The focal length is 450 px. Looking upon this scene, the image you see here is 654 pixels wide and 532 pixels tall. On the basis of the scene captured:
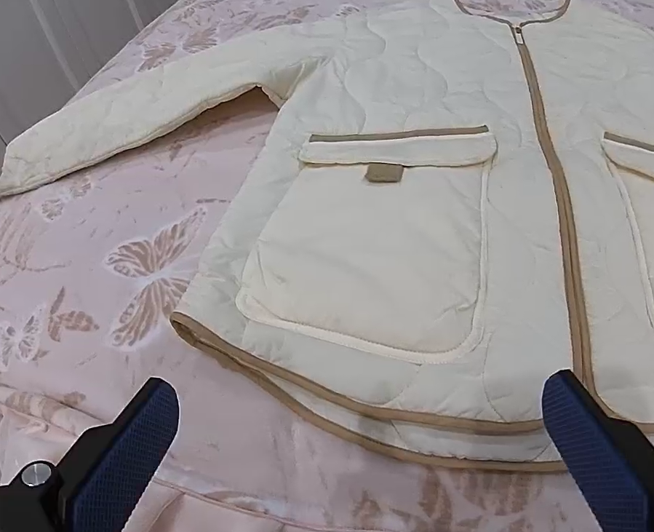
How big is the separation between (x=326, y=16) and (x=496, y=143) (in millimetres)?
409

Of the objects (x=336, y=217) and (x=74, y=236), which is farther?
(x=74, y=236)

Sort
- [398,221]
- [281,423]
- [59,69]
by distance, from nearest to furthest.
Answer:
[281,423], [398,221], [59,69]

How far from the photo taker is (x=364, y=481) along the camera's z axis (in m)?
0.236

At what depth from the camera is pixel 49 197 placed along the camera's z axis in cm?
44.5

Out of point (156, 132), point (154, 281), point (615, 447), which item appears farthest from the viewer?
point (156, 132)

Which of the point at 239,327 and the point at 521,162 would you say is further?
the point at 521,162

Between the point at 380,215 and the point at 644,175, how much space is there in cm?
22.5

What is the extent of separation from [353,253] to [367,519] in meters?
0.167

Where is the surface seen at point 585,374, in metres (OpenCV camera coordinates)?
(0.146, 0.064, 0.221)

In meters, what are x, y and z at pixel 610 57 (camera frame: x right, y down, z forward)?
(0.327, -0.241, 0.402)

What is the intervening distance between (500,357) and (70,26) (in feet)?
4.925

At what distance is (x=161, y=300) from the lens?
1.081 ft

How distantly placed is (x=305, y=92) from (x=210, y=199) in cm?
14.4

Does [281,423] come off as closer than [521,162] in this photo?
Yes

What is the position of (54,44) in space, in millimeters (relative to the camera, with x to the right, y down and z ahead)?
(-853, -660, 1066)

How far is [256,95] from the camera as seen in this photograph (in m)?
0.490

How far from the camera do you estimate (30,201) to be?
44.9cm

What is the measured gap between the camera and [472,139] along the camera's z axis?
13.89 inches

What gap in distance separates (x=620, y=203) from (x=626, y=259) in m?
0.054

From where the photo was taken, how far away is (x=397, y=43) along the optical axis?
1.549ft

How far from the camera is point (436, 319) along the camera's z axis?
25.7cm

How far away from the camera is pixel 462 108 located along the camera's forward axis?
383 millimetres
